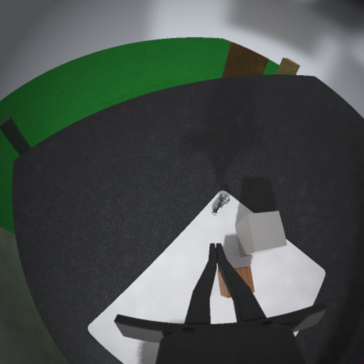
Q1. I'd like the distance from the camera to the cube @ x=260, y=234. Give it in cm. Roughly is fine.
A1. 17 centimeters.

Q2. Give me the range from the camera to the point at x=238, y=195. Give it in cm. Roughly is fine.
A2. 24 centimeters.

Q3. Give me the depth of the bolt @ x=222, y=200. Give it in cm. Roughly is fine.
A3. 22 centimeters.

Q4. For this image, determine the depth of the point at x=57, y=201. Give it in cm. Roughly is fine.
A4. 22 centimeters.

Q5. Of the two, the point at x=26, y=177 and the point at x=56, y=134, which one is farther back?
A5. The point at x=56, y=134.

